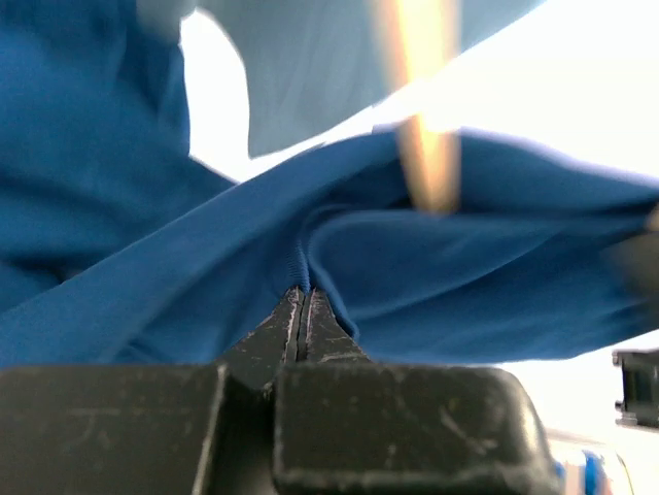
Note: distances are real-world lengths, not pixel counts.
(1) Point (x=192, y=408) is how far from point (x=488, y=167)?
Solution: 141 mm.
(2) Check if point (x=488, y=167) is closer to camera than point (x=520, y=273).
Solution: Yes.
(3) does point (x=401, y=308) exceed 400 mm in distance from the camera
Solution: No.
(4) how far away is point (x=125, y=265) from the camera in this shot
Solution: 165 mm.
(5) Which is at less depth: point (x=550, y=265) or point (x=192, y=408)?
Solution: Point (x=192, y=408).
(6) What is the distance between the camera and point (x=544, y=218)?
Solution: 154 mm.
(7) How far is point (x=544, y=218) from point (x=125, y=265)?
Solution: 167 mm.
